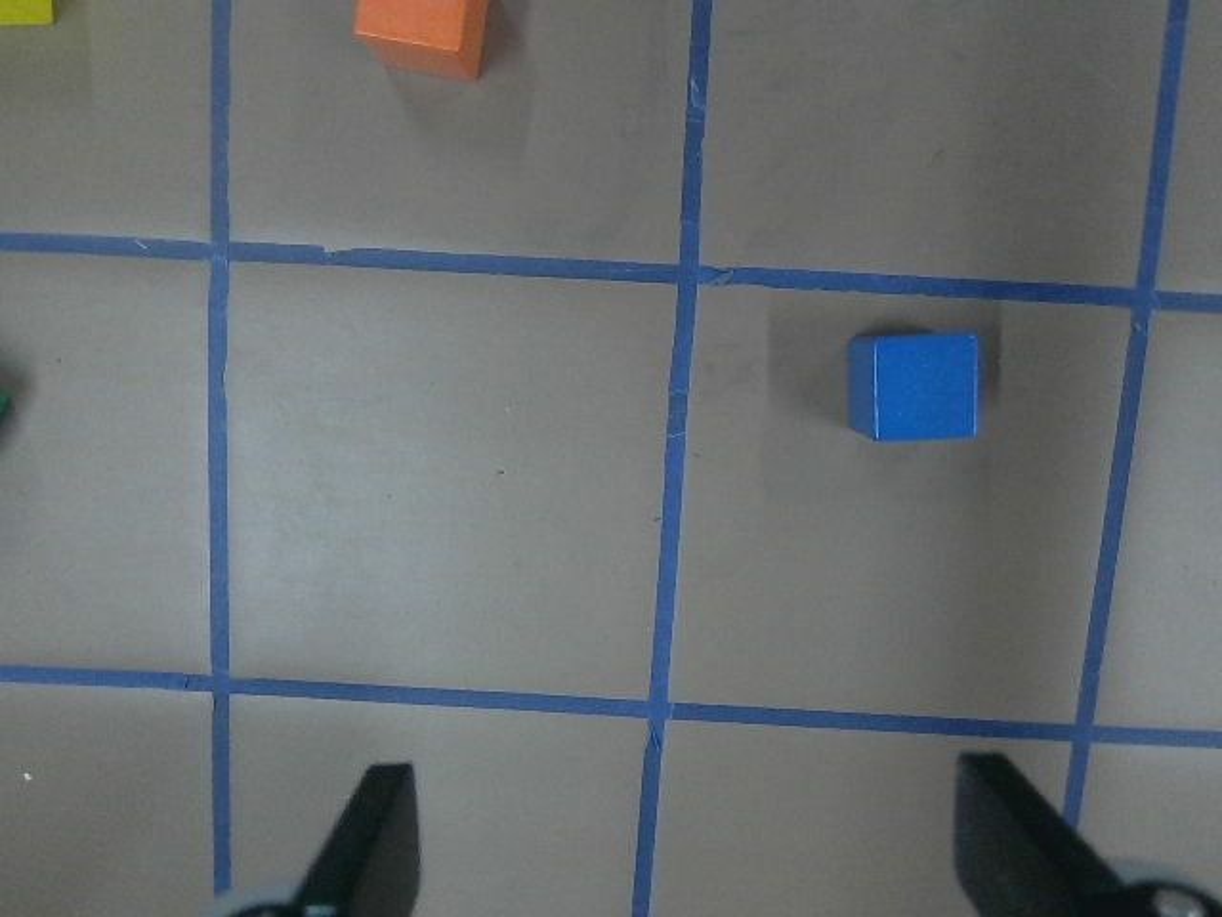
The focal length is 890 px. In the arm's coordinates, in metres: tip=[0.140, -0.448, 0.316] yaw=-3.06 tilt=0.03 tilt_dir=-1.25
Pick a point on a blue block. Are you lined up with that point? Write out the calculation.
Blue block: pixel (913, 383)
Spot straight below the gripper: (647, 525)
Error right in the picture ~ 0.125 m
Error up in the picture ~ 0.072 m
Picture right, in the arm's axes = (cos(yaw), sin(yaw)) = (cos(-3.06), sin(-3.06)) = (-0.997, -0.082)
Picture up, in the arm's axes = (-sin(yaw), cos(yaw)) = (0.082, -0.997)
Move = error right * picture right + error up * picture up = 0.125 * (-0.997, -0.082) + 0.072 * (0.082, -0.997) = (-0.119, -0.082) m
New position = tip + move = (0.140, -0.448) + (-0.119, -0.082) = (0.021, -0.530) m
Distance to move = sqrt((-0.119)**2 + (-0.082)**2) = 0.145 m
Lined up (within 0.02 m)? 0.145 >= 0.02, so no
